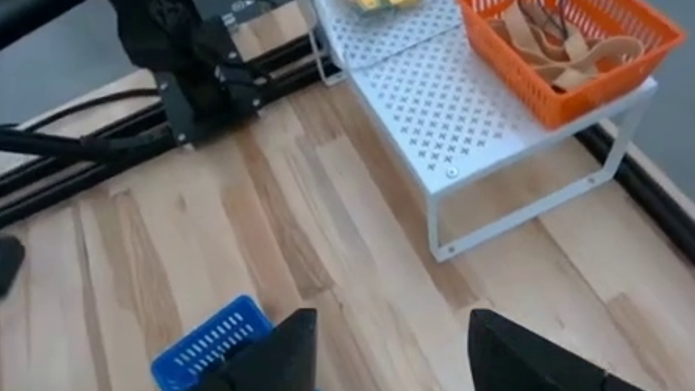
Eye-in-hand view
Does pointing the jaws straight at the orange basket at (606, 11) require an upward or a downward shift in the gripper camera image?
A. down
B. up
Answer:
B
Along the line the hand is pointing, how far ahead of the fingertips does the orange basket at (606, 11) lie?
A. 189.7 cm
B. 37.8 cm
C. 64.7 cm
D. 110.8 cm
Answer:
B
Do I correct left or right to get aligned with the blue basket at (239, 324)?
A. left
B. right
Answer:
A
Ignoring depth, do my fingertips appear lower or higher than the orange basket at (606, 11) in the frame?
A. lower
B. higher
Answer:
A
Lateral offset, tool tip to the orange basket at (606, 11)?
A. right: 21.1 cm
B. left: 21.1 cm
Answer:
A
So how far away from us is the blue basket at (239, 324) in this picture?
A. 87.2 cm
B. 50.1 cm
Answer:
B
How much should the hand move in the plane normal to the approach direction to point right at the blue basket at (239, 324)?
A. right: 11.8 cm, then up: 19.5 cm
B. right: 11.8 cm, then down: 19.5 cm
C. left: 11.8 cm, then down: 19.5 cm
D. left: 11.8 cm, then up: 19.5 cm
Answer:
C
